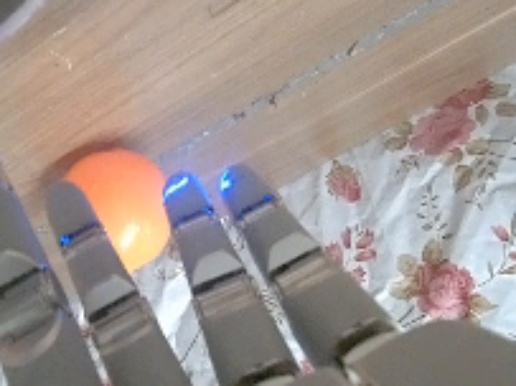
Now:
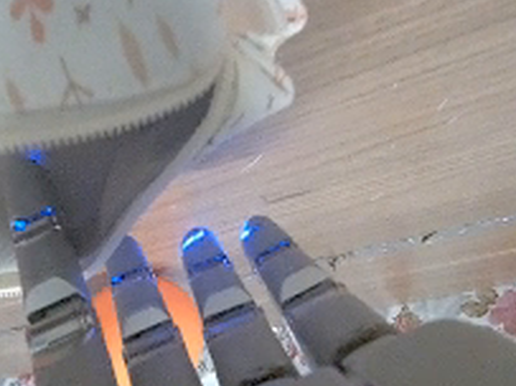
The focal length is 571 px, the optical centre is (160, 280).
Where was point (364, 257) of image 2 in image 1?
[292, 94]
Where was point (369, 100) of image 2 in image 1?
out of view
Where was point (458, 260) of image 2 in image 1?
[378, 81]
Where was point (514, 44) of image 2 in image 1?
out of view
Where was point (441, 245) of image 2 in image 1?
[362, 60]
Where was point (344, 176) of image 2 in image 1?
out of view
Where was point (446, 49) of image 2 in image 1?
out of view
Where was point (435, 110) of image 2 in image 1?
out of view
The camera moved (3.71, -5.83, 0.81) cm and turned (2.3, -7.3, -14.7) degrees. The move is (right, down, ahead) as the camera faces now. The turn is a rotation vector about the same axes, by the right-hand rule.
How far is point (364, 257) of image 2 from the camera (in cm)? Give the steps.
Match in image 1: (292, 94)
Lens distortion: small, but non-square pixels can throw off triangulation
Estimated depth: about 38.5 cm
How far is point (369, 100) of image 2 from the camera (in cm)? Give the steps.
Match in image 1: out of view, so can't triangulate
Estimated depth: about 18.5 cm
